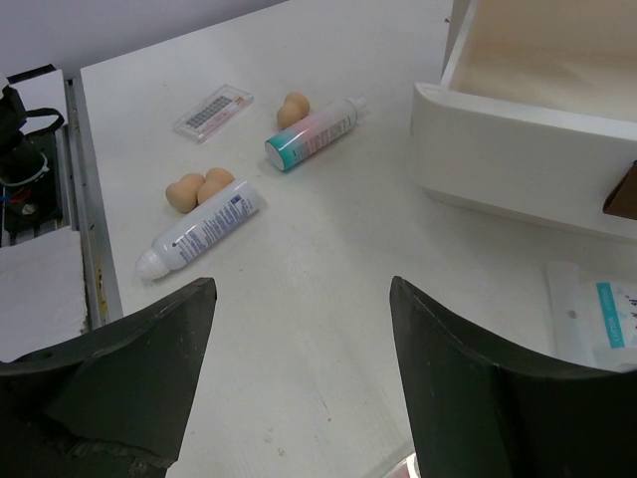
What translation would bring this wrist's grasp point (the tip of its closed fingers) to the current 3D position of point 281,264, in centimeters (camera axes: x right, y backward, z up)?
(-3.6, -28.6, -0.5)

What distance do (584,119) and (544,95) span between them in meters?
0.125

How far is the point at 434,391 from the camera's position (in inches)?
3.82

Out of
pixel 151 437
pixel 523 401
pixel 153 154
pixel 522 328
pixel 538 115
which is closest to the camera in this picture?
pixel 523 401

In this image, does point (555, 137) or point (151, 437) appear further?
point (555, 137)

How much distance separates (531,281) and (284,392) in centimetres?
27.0

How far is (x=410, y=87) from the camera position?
1.952 ft

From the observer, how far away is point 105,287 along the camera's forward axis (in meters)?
0.447

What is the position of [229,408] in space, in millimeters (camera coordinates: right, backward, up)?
(-81, -351, -148)

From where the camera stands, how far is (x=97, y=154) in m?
0.579

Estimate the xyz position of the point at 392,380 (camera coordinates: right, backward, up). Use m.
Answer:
(0.067, -0.351, -0.123)

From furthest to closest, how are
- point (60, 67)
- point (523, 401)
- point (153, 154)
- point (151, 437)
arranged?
point (60, 67)
point (153, 154)
point (151, 437)
point (523, 401)

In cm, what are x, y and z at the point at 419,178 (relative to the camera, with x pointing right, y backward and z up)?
(7.5, -28.9, 4.9)

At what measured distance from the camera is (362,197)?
47.8 cm

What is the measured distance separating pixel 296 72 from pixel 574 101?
0.456 metres

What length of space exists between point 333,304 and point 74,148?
0.499 meters

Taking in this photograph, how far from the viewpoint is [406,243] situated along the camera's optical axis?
1.425ft

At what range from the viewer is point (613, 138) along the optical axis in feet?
0.662

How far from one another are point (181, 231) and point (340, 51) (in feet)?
1.473

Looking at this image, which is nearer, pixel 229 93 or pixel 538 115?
pixel 538 115

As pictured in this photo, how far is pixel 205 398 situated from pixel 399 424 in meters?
0.176

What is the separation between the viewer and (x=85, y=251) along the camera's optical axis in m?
0.480

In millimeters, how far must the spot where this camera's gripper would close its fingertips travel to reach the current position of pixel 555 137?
172

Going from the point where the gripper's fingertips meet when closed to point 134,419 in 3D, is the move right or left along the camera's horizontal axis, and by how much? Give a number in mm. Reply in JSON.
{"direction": "left", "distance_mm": 35}

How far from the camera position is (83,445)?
68 mm

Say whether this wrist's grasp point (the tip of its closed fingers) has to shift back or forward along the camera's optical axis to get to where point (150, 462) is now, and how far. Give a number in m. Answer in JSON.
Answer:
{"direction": "back", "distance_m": 0.055}

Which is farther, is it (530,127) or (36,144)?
(36,144)
